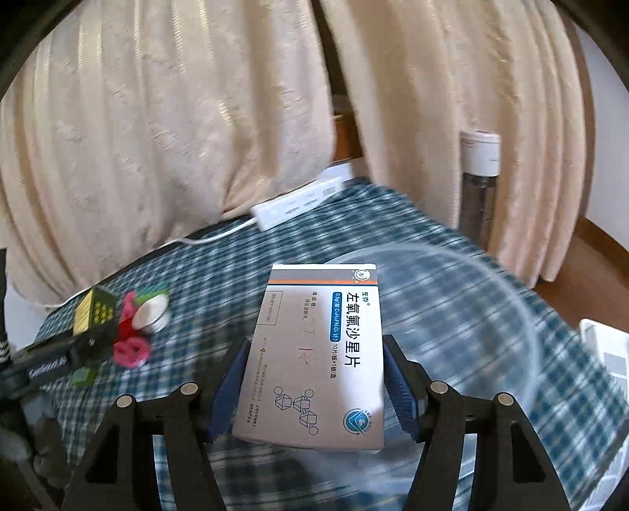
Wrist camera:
the depth at the power strip seen at <278, 210> (cm)?
Roughly 42.4 centimeters.

Between the power strip seen at <278, 210> and the white box seen at <313, 387>, what's the distance (cm)?
Straight line: 37.5 centimeters.

gripper aperture needed for the power strip seen at <278, 210> (cm)?
That'd be about 4.6 centimeters.

